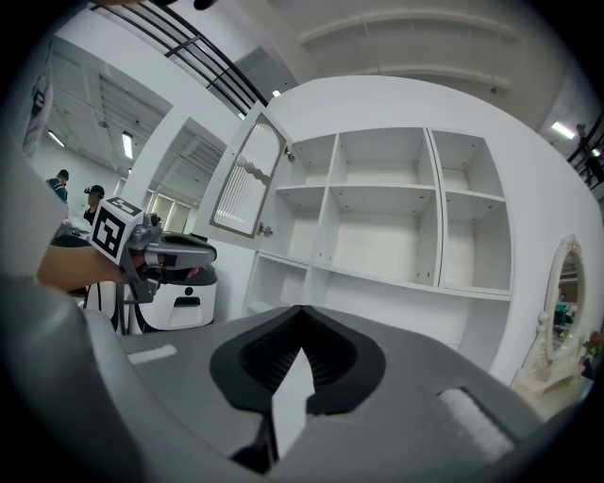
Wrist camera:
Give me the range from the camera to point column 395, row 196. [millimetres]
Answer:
It's about 476 millimetres away.
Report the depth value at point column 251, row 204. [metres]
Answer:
Roughly 0.567 metres.
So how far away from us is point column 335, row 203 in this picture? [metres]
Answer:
Close to 0.627 metres.
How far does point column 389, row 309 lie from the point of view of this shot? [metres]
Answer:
About 0.530 metres.
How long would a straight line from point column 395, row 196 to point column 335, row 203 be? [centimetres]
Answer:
It comes to 25.6 centimetres.
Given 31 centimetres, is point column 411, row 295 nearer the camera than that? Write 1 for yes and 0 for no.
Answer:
0
